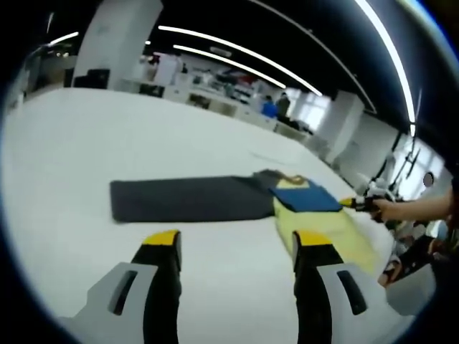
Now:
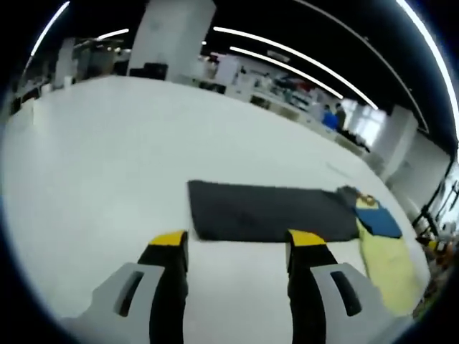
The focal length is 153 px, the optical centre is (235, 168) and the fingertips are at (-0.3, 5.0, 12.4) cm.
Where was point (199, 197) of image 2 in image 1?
[118, 194]
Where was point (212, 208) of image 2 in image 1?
[128, 201]
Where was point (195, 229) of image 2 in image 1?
[114, 221]
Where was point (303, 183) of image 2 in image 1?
[221, 172]
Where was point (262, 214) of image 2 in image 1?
[171, 202]
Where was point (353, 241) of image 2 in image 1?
[267, 218]
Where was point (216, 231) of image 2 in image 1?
[129, 219]
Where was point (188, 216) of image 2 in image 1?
[109, 211]
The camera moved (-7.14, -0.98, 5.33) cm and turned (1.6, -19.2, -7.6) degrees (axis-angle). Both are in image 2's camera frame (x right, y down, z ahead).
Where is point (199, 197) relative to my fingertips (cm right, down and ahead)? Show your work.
Match in image 1: (118, 194)
Lens distortion: too large to triangulate
Estimated depth ≈ 18.7 cm
Right of the camera ≈ -4.6 cm
Down from the camera ≈ 3.6 cm
Offset = (right, down, depth) - fingertips = (-4.6, 3.6, 18.7) - (-0.3, 5.0, 12.4) = (-4.3, -1.4, 6.3) cm
Between the fingers? no
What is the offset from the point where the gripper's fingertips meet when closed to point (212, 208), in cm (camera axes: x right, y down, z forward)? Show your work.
Match in image 1: (128, 201)
Lens distortion: too large to triangulate
Estimated depth ≈ 17.9 cm
Right of the camera ≈ -2.8 cm
Down from the camera ≈ 4.8 cm
Offset = (right, down, depth) - fingertips = (-2.8, 4.8, 17.9) - (-0.3, 5.0, 12.4) = (-2.5, -0.2, 5.5) cm
Between the fingers? no
